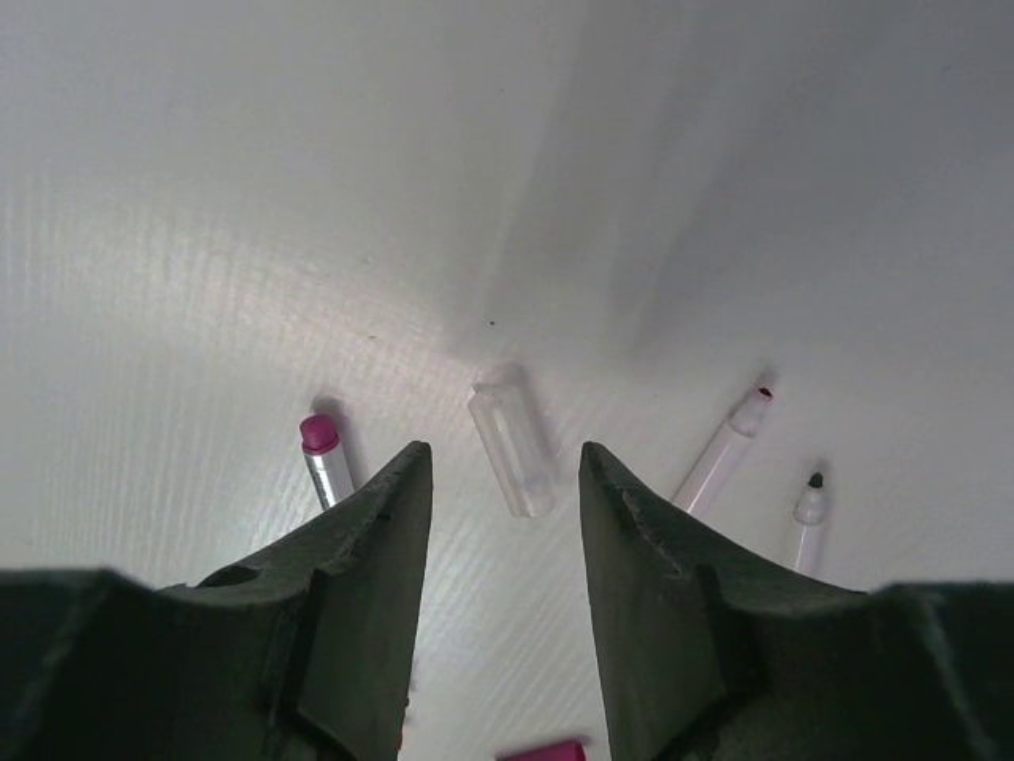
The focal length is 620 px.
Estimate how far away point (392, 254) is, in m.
0.153
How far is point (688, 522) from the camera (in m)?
0.096
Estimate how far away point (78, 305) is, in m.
0.166
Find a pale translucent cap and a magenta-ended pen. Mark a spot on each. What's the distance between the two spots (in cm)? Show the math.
Pale translucent cap: at (745, 420), depth: about 16.9 cm
Magenta-ended pen: at (322, 443), depth: about 17.5 cm
Offset in the image plane: about 11.8 cm
Depth offset = 17.5 - 16.9 = 0.6 cm
Total distance = sqrt(offset in the image plane^2 + depth offset^2) = sqrt(11.8^2 + 0.6^2) = 11.8 cm
